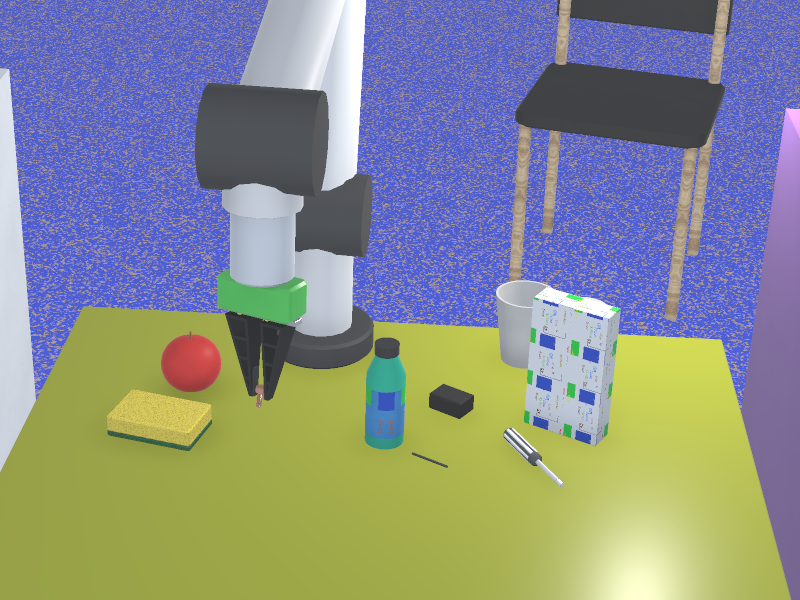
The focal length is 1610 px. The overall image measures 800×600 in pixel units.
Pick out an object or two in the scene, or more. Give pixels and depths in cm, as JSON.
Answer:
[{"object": "box", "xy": [571, 365], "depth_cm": 195.1}, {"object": "screwdriver", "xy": [528, 452], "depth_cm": 193.3}]

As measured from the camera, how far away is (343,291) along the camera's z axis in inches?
83.43

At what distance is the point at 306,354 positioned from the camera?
2116 millimetres

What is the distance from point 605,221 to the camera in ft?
14.071

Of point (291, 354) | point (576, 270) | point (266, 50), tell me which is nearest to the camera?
point (266, 50)

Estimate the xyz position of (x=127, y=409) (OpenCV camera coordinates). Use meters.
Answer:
(-0.333, 0.134, 1.966)

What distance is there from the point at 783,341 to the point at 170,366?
77.4 centimetres

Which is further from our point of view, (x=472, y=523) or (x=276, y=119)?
(x=472, y=523)

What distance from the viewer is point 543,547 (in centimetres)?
178.5

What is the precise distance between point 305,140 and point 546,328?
1.621ft

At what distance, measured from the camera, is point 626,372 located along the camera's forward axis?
2.147 m

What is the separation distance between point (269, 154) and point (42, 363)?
2.045 metres

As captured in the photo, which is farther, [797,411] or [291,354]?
[291,354]

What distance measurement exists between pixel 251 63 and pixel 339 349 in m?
0.532

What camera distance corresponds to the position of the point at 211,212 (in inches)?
167.69

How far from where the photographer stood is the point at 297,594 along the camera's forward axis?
5.563 feet

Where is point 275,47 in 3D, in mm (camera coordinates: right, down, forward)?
(-131, -266, 1696)

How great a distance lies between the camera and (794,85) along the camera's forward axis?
5.334 m
